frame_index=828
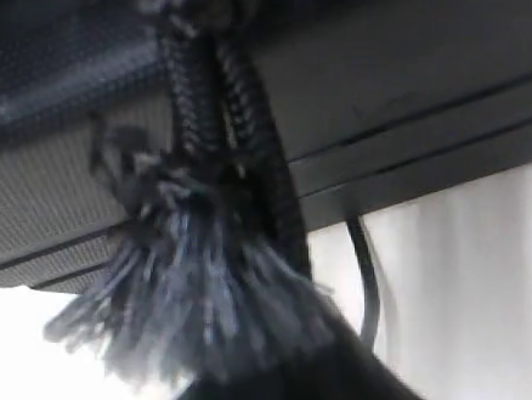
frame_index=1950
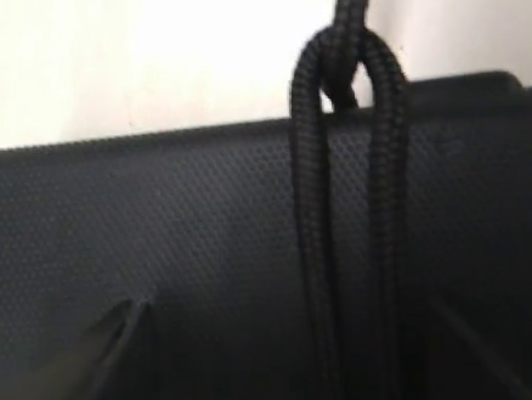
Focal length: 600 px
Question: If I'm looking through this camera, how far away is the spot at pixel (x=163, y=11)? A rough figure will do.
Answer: 20 centimetres

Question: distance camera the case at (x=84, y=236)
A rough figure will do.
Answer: 13 centimetres

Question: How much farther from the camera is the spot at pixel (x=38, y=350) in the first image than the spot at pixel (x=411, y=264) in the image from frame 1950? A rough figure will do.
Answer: 22 centimetres

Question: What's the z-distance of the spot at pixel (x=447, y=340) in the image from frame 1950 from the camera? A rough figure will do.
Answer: 10 centimetres

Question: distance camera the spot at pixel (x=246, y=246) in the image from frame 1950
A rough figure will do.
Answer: 13 centimetres

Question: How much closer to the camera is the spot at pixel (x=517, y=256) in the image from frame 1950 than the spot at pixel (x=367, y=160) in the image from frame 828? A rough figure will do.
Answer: 9 centimetres

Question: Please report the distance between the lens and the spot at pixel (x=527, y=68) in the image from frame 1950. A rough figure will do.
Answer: 17 centimetres

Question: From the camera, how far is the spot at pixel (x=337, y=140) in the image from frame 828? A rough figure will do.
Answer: 19 centimetres

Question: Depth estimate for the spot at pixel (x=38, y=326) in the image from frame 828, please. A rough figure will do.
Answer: 34 centimetres

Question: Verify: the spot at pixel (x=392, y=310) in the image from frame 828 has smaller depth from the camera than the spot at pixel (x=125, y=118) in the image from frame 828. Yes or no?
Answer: no

